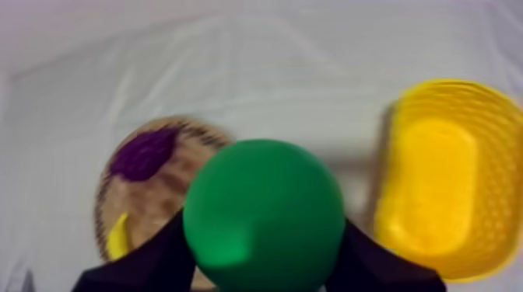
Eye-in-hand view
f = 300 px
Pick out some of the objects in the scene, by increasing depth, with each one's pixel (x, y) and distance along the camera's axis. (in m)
yellow plastic basket: [450, 203]; 0.352 m
purple grape bunch: [142, 157]; 0.417 m
round woven basket: [110, 204]; 0.458 m

